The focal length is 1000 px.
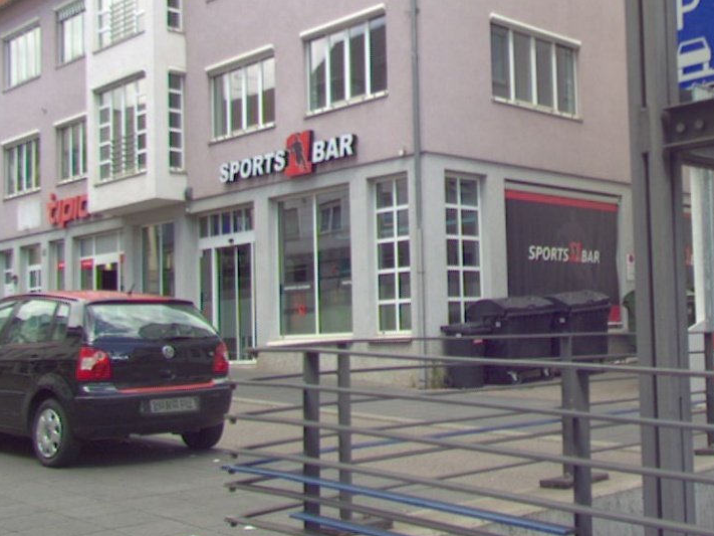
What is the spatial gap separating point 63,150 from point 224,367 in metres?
19.6

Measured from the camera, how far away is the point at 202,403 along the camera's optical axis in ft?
29.9

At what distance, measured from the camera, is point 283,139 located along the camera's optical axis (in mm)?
19872

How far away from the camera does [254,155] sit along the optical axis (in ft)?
67.4

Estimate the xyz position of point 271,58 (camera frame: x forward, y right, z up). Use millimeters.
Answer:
(20113, -1619, 3990)

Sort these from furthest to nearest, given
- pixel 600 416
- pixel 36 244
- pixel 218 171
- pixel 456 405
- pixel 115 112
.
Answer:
pixel 36 244
pixel 115 112
pixel 218 171
pixel 456 405
pixel 600 416

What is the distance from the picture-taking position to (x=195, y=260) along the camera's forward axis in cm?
2279

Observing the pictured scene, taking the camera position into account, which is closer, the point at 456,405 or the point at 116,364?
the point at 116,364

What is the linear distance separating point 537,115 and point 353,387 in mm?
6196

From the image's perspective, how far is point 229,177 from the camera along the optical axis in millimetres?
20989

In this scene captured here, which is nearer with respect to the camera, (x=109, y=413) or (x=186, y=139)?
(x=109, y=413)

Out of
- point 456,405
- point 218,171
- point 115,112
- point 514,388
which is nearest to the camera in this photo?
point 456,405

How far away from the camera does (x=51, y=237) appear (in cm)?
2757

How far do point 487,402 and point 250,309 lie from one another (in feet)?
26.7

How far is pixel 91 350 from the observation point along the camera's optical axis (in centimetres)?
867

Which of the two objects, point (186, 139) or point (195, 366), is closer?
point (195, 366)

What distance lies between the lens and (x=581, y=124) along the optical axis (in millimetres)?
19845

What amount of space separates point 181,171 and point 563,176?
845 cm

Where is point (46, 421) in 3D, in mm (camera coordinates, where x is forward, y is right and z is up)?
(8758, -2530, -1234)

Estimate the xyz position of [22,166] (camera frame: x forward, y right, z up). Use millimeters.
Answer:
(29101, -9041, 2703)

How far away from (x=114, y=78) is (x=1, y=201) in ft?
26.8

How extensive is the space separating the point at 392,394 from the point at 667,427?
571 cm

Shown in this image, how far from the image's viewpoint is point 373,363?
698 inches
